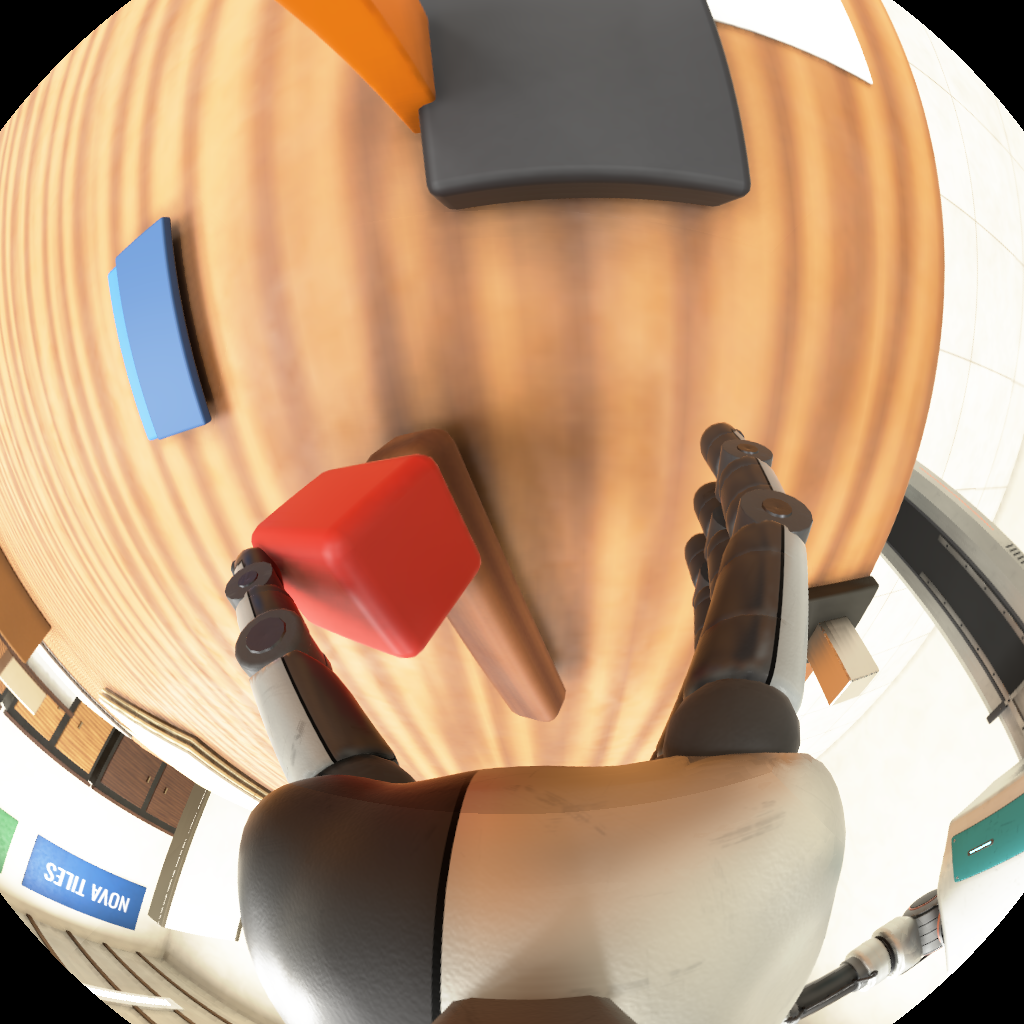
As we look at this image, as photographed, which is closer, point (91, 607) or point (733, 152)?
point (733, 152)

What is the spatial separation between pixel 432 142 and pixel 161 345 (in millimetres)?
183

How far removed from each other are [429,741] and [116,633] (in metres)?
0.587

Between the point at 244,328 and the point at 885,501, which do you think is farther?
the point at 885,501

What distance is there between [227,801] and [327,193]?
13.394ft

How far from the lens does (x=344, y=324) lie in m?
0.155

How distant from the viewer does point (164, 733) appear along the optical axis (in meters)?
0.583

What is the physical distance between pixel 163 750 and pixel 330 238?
58.55 inches

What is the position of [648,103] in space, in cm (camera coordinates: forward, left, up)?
(7.2, -4.7, 14.0)

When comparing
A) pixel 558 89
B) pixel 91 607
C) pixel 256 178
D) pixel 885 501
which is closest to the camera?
pixel 558 89

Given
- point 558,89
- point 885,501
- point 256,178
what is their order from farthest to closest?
point 885,501 > point 256,178 > point 558,89

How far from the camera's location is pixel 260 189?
4.44 inches

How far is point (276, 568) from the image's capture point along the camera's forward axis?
0.394 feet

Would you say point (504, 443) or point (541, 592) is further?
point (541, 592)

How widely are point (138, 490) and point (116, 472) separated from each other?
0.116 ft

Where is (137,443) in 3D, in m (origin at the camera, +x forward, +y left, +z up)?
(0.192, 0.287, 0.052)

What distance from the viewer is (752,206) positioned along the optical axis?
0.362 feet

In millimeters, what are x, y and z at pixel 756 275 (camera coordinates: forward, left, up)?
(128, -113, 109)

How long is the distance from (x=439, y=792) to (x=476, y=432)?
16.5 centimetres

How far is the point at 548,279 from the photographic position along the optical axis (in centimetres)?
14.2

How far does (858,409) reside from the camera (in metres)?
0.154

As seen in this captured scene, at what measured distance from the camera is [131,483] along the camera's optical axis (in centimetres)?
21.2

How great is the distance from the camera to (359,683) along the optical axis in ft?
1.038
